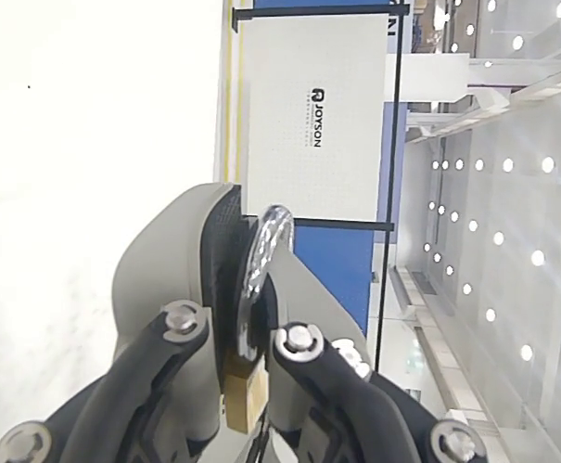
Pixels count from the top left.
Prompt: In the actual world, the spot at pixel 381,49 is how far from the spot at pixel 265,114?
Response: About 0.84 meters apart.

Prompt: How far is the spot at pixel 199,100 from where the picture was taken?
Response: Close to 0.56 meters.

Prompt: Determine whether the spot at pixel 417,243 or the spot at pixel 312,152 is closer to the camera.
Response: Looks like the spot at pixel 312,152.

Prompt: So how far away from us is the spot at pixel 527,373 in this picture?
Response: Around 5.32 meters.

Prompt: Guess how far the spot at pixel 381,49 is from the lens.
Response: Around 2.79 meters.

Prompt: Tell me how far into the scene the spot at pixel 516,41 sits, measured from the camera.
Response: 5.36 meters, roughly.

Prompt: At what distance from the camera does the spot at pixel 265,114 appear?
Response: It's roughly 3.03 meters from the lens.

